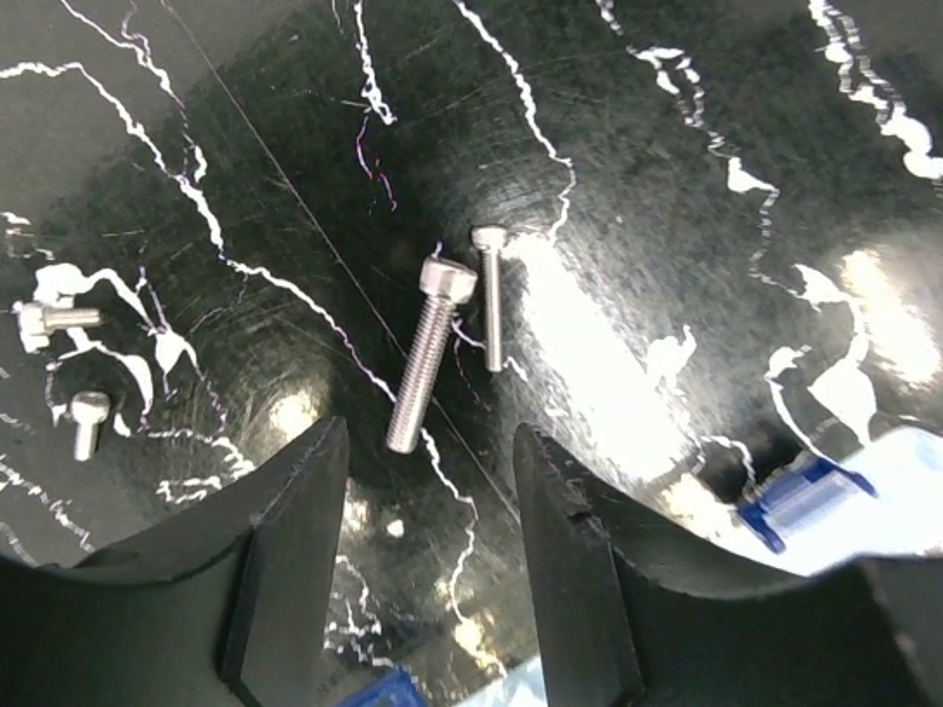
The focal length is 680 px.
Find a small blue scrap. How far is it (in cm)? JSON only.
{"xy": [805, 494], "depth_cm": 16.0}
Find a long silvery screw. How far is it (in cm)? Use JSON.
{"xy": [489, 238], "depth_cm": 16.1}
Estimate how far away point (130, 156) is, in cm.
15.9
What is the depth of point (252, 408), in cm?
17.2
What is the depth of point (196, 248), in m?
0.164
